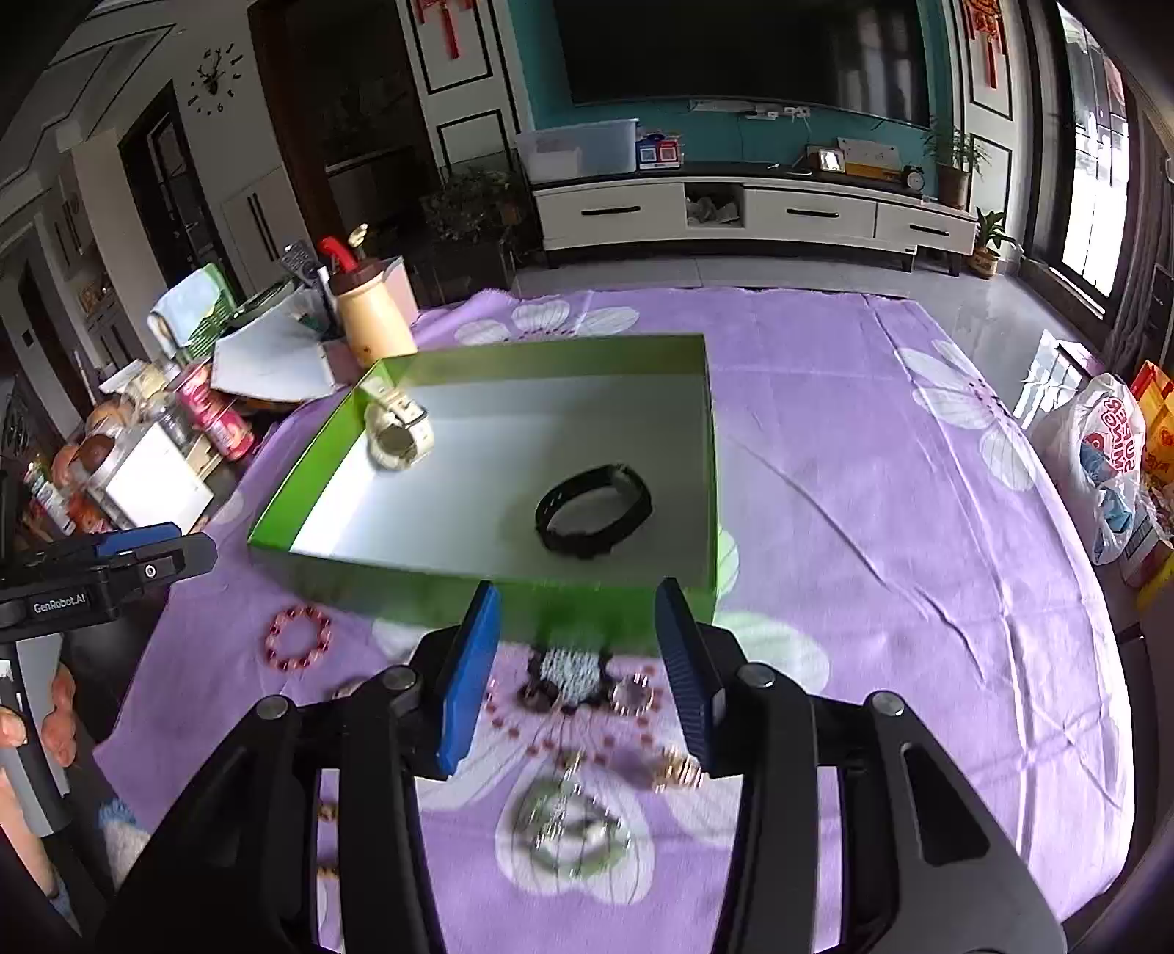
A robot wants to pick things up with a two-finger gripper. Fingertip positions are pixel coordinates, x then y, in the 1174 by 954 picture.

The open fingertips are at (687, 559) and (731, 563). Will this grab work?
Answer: Yes

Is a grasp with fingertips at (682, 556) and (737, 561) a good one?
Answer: Yes

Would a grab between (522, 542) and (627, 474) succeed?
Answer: Yes

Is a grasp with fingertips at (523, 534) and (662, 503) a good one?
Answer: Yes

